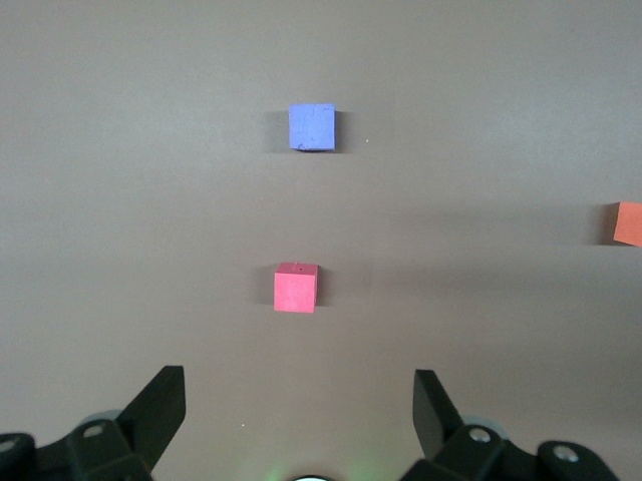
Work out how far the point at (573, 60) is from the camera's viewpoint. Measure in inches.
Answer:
~21.7in
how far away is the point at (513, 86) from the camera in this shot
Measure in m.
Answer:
~0.560m
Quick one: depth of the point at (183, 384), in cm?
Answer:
~15.6cm
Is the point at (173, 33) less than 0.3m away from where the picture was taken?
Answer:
No
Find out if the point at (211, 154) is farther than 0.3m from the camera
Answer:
Yes
